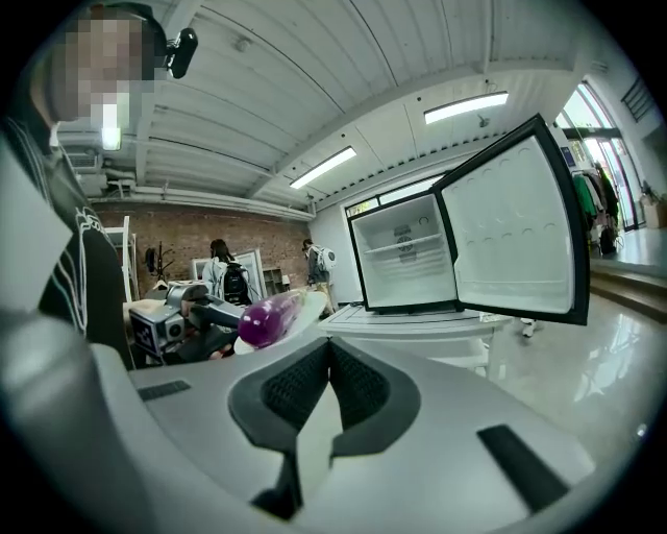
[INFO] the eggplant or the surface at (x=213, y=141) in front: eggplant
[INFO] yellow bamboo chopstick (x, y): not visible
